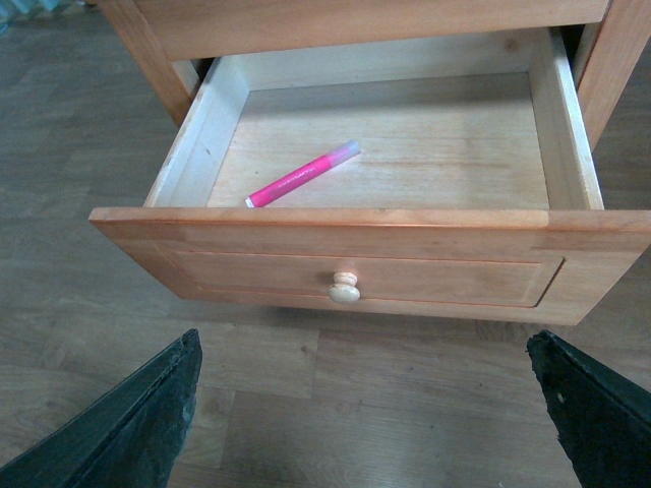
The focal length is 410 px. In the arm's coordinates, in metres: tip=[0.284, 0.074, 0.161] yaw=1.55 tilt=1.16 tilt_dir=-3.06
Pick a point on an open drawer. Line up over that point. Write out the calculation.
Open drawer: pixel (428, 249)
Going straight down, the gripper lands: below the image
Gap right in the image ≈ 0.032 m
Gap up in the image ≈ 0.118 m
Image right, in the arm's axes = (cos(yaw), sin(yaw)) = (cos(1.55), sin(1.55)) = (0.021, 1.000)
Image up, in the arm's axes = (-sin(yaw), cos(yaw)) = (-1.000, 0.021)
Move = gap right * image right + gap up * image up = 0.032 * (0.021, 1.000) + 0.118 * (-1.000, 0.021) = (-0.117, 0.034) m
New position = tip + move = (0.284, 0.074) + (-0.117, 0.034) = (0.167, 0.108) m
Distance to move = sqrt((-0.117)^2 + 0.034^2) = 0.122 m
Lined up already (within 0.02 m)? 0.122 >= 0.02, so no
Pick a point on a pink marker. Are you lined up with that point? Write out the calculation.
Pink marker: pixel (302, 176)
Going straight down, the gripper lands: below the image
Gap right in the image ≈ -0.077 m
Gap up in the image ≈ 0.265 m
Image right, in the arm's axes = (cos(yaw), sin(yaw)) = (cos(1.55), sin(1.55)) = (0.021, 1.000)
Image up, in the arm's axes = (-sin(yaw), cos(yaw)) = (-1.000, 0.021)
Move = gap right * image right + gap up * image up = -0.077 * (0.021, 1.000) + 0.265 * (-1.000, 0.021) = (-0.267, -0.071) m
New position = tip + move = (0.284, 0.074) + (-0.267, -0.071) = (0.017, 0.003) m
Distance to move = sqrt((-0.267)^2 + (-0.071)^2) = 0.276 m
Lined up (within 0.02 m)? 0.276 >= 0.02, so no
